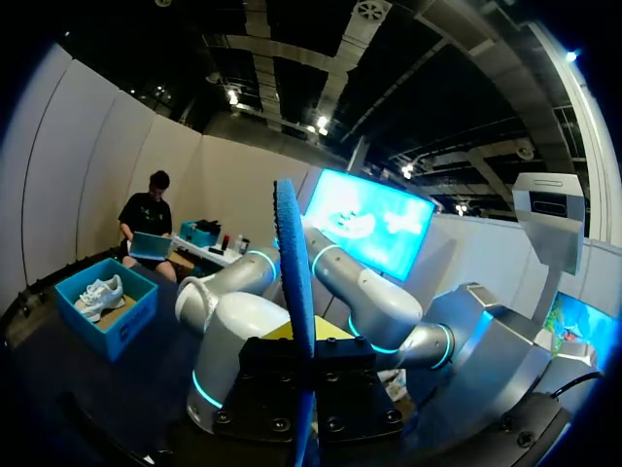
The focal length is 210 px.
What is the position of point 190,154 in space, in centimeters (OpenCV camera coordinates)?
(-163.7, -116.5, 233.5)

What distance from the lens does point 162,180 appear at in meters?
1.480

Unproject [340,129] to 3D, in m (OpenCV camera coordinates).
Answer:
(0.871, -3.011, 5.105)

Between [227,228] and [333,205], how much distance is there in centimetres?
134.9

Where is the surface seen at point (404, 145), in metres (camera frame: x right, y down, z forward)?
(2.520, -2.452, 4.613)

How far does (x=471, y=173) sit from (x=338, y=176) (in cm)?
514.8

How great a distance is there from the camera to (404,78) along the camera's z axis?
253.8 cm

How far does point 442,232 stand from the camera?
7.893 feet

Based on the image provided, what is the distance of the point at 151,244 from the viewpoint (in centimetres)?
126.5

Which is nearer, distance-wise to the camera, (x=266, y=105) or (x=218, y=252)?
(x=218, y=252)

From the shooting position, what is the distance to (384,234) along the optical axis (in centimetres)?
154.4

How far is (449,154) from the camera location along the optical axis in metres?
3.981

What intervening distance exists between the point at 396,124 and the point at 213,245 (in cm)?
452.9

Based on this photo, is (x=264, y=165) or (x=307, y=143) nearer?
(x=264, y=165)

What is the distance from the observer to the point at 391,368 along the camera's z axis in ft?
1.108

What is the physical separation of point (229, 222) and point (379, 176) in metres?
5.269

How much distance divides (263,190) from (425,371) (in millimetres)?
2264

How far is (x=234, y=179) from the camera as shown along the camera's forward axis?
232.0cm

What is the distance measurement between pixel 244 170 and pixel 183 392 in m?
2.328

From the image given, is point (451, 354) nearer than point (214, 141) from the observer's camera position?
Yes

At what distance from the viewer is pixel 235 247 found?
2.064 metres

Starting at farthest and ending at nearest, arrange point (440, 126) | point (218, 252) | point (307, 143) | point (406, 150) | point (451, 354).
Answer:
1. point (307, 143)
2. point (406, 150)
3. point (440, 126)
4. point (218, 252)
5. point (451, 354)

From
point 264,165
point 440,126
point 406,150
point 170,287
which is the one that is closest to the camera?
point 170,287
